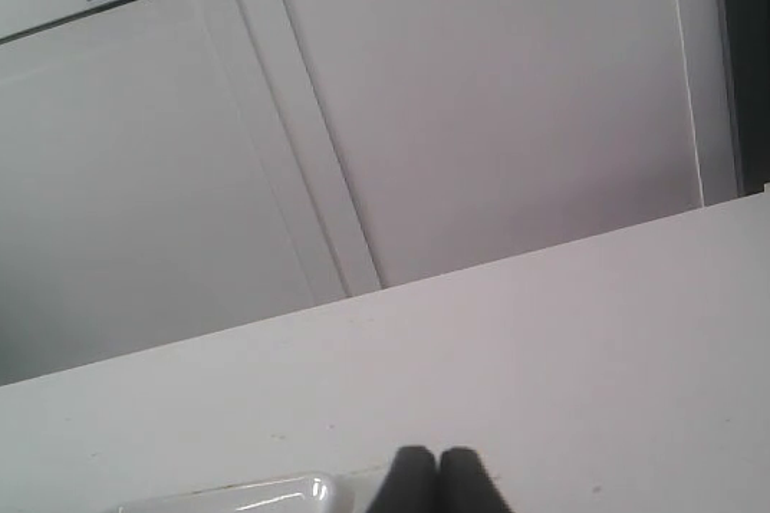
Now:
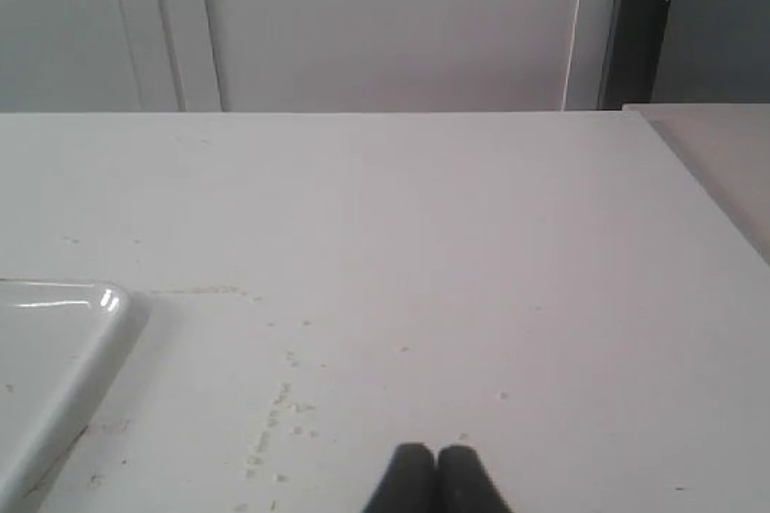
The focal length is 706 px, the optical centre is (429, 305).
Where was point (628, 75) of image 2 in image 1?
[762, 153]
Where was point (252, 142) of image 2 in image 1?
[412, 312]
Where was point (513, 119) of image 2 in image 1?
[652, 229]
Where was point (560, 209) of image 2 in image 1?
[724, 307]
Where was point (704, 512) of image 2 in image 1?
out of view
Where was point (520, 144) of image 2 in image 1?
[665, 251]
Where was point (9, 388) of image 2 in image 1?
out of view
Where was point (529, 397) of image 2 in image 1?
out of view
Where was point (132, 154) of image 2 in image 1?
[315, 348]
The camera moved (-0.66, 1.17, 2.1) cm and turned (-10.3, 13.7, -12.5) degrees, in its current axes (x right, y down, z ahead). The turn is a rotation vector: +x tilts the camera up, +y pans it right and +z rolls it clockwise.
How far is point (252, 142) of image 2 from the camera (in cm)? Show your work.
Match in image 1: (412, 312)
Lens distortion: small
Corrected for the turn = (412, 312) rotated by (10.3, -13.7, 12.5) degrees = (251, 159)
Disparity in y = 159 - 142 = 17 px
Pixels from centre = 159 - 305 = -146 px
Depth = (focal length * move down - pixels from centre * move ahead) / disparity = (706 * 1.17 - (-146) * 2.1) / 17 = (826.02 - (-306.6)) / 17 = 1132.62 / 17 = 66.6 cm
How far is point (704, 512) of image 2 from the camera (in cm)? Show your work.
Match in image 1: out of view, so can't triangulate
Depth by eye: about 31.0 cm
